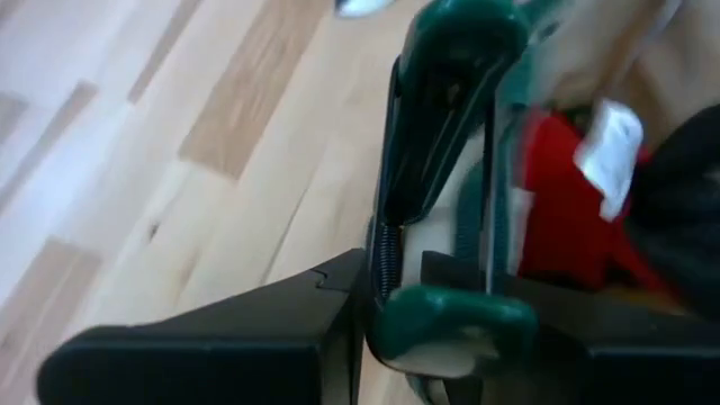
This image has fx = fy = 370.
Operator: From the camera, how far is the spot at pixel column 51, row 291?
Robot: 8.3 in
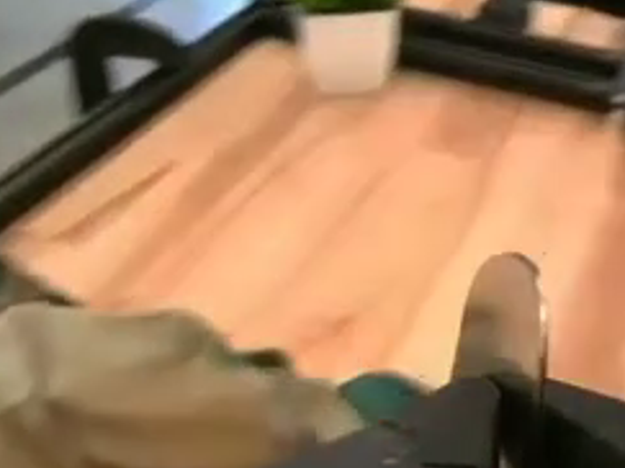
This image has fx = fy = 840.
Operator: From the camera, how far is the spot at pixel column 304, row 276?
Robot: 18.8 in
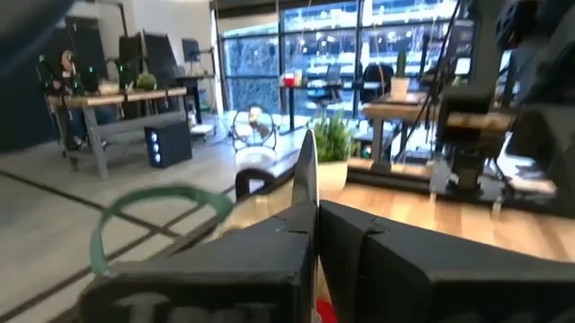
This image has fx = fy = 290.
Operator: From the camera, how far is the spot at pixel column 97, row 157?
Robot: 116.7 in
